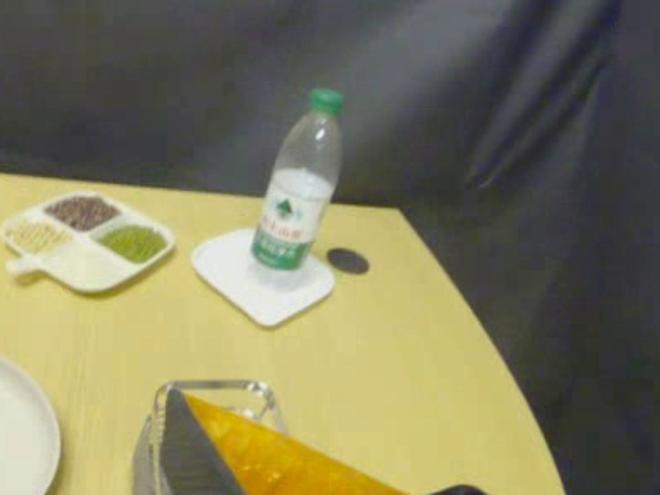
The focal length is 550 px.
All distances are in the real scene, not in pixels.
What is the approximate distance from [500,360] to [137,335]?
41.0cm

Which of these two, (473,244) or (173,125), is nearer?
(173,125)

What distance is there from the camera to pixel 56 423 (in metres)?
0.322

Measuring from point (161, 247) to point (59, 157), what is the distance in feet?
0.991

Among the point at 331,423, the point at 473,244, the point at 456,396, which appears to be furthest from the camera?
the point at 473,244

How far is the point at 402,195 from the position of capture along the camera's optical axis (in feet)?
3.059

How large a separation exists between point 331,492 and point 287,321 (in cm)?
46.0

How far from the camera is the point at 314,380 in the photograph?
1.629 ft

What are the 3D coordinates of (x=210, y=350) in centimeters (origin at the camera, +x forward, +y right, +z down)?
(48.7, -10.3, 10.6)

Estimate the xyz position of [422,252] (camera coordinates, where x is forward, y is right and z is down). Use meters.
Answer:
(0.807, 0.139, 0.010)

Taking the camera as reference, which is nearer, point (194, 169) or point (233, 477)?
point (233, 477)

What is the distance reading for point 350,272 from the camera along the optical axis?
69.2cm

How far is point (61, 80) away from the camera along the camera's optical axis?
2.217 ft

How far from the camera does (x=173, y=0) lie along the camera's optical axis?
66.4 cm

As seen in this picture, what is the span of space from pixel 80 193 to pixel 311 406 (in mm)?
428

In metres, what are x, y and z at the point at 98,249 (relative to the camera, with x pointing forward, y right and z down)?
(0.550, -0.244, 0.003)

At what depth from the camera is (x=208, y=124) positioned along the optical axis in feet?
2.551

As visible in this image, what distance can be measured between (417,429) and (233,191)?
1.670 feet

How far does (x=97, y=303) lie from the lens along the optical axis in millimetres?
492

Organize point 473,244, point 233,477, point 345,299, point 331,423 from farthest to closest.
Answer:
point 473,244
point 345,299
point 331,423
point 233,477

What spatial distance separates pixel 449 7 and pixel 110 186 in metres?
0.607

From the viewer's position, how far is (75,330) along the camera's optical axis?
0.448 meters

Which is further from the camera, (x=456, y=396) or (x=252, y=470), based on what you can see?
(x=456, y=396)
